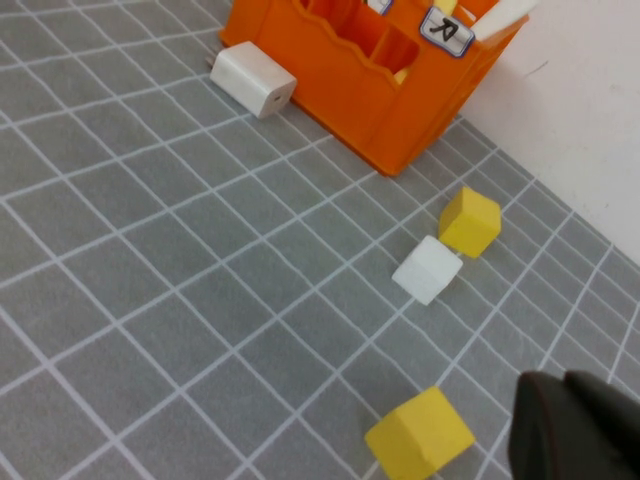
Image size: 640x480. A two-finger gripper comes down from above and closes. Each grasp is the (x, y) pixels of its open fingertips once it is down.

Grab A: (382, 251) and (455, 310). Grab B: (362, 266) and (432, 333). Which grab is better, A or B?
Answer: A

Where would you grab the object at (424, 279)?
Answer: [[391, 251], [452, 301]]

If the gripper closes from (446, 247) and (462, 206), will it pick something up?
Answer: Yes

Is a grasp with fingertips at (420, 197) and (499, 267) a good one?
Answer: Yes

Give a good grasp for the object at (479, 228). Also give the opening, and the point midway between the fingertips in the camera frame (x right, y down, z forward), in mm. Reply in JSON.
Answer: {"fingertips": [[431, 214], [492, 245]], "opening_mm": 57, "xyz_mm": [115, -20, 485]}

